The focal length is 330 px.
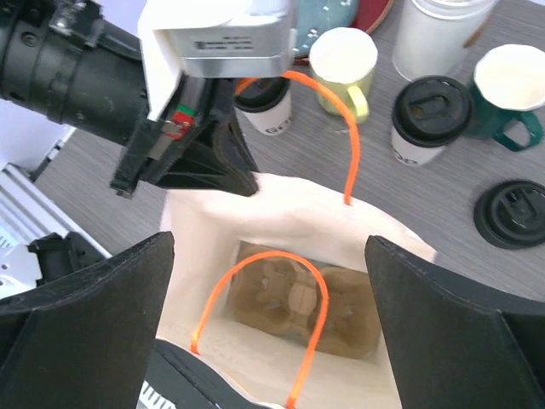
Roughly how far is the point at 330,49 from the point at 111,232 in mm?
445

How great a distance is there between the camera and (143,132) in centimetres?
15.3

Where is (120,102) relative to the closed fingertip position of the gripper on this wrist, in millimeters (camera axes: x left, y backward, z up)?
(72, -12, 67)

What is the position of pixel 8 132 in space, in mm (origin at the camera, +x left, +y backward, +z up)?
(484, -602, 131)

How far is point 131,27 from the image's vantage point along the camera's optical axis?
67.2 cm

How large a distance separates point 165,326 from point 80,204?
434mm

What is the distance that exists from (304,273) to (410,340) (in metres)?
0.331

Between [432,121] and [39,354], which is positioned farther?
[432,121]

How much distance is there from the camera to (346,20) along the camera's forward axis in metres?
0.532

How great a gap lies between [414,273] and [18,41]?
18.1cm

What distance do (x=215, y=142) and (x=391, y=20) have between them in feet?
1.678

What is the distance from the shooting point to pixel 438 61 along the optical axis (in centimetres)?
46.0

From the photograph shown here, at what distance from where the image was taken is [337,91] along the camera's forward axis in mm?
436

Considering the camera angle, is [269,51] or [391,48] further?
[391,48]

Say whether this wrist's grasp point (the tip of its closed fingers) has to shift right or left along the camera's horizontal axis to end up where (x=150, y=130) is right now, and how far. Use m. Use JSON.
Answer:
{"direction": "left", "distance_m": 0.054}

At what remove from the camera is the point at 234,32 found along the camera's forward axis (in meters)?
0.112

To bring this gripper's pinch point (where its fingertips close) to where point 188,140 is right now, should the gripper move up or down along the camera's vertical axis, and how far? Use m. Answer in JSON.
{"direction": "up", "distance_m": 0.050}

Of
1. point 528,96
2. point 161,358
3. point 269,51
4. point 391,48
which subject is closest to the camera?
point 269,51

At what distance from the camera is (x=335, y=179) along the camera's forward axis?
1.656ft

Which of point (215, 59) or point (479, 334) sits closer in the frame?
point (479, 334)

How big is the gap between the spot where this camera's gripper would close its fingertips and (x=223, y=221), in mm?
160

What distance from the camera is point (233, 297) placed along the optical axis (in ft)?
1.470

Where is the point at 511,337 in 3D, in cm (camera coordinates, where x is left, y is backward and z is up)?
(-4.2, -5.9, -2.4)

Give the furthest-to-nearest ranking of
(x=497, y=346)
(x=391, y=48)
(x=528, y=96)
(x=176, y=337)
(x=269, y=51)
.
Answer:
(x=391, y=48), (x=528, y=96), (x=176, y=337), (x=269, y=51), (x=497, y=346)

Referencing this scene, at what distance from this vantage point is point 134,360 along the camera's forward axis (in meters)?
0.110

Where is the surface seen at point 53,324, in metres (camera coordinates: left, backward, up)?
(0.046, -0.069, -0.025)

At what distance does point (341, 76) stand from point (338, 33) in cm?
6.3
